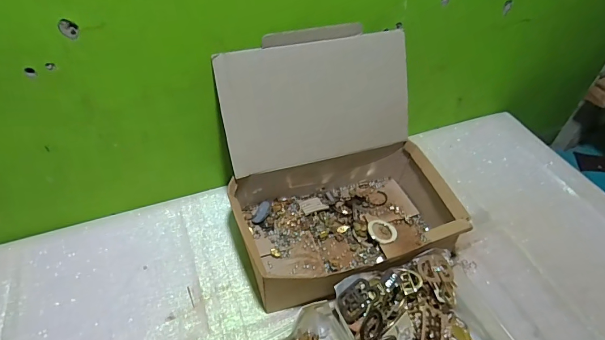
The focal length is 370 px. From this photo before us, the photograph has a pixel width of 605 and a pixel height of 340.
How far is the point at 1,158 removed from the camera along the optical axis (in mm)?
527

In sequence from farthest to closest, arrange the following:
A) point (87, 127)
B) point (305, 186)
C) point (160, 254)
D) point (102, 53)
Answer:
point (305, 186) > point (160, 254) > point (87, 127) > point (102, 53)

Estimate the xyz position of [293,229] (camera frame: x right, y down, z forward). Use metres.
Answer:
(-0.016, 0.102, 0.644)

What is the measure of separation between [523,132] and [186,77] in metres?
0.723

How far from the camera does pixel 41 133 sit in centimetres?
51.8

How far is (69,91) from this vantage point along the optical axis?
0.496m

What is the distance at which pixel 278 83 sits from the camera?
0.578 m

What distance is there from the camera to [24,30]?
428 mm

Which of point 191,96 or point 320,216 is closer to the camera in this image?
point 191,96

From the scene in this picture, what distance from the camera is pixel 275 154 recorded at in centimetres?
61.2

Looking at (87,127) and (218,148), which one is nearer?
(87,127)

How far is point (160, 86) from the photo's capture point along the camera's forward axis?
54.6cm

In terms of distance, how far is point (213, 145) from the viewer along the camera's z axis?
2.122ft

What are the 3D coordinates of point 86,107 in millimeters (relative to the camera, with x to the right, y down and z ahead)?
(-299, -87, 517)

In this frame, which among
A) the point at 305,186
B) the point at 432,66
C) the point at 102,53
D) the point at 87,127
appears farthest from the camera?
the point at 432,66

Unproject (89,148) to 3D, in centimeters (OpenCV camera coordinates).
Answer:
(-31.9, -3.3, 56.1)

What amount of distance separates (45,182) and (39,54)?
0.224 meters

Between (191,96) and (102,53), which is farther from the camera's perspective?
(191,96)

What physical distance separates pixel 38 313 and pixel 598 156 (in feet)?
4.101

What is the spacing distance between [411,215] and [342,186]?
13.7 cm

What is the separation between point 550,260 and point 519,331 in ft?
0.466

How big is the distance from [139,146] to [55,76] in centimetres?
15.5

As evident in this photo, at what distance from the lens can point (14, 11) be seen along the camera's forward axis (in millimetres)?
411
